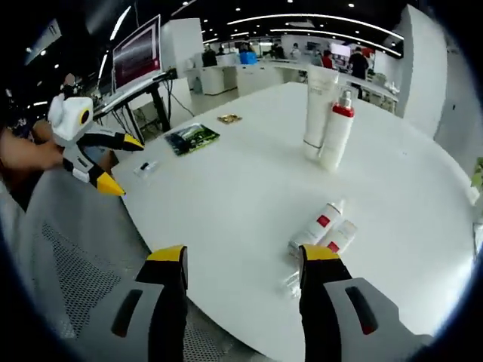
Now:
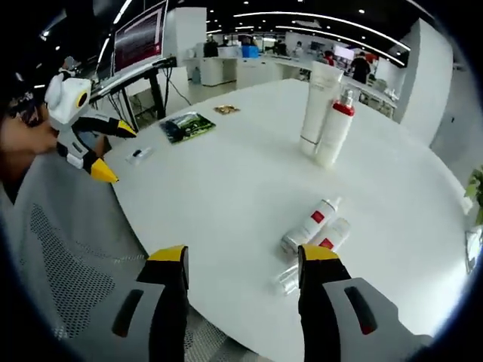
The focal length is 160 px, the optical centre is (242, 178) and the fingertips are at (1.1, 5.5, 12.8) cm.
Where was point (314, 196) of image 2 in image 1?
[318, 199]
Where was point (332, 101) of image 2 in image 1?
[331, 104]
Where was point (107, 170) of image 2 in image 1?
[113, 184]
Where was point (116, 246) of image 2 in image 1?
[128, 256]
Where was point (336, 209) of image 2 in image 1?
[341, 212]
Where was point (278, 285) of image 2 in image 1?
[286, 288]
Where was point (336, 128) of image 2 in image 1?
[337, 131]
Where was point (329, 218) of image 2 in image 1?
[335, 221]
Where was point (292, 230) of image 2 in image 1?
[297, 234]
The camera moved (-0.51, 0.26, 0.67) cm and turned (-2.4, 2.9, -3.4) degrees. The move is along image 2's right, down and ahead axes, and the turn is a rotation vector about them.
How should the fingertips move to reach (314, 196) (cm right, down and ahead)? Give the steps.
In image 1: (318, 199)
Lens distortion: small
Without the rotation = (318, 199) rotated by (2.4, -2.9, 3.4) degrees = (307, 196)
Parallax in x = 307 − 314 = -7 px, too small to triangulate
Depth ≈ 23.9 cm
Right of the camera ≈ 11.5 cm
Down from the camera ≈ 2.9 cm
Offset = (right, down, depth) − fingertips = (11.5, 2.9, 23.9) − (1.1, 5.5, 12.8) = (10.4, -2.6, 11.1) cm
Between the fingers? no
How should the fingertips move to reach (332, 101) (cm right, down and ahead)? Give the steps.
In image 1: (331, 104)
Lens distortion: too large to triangulate
Depth ≈ 21.2 cm
Right of the camera ≈ 14.8 cm
Down from the camera ≈ -12.7 cm
Offset = (right, down, depth) − fingertips = (14.8, -12.7, 21.2) − (1.1, 5.5, 12.8) = (13.7, -18.2, 8.4) cm
Between the fingers? no
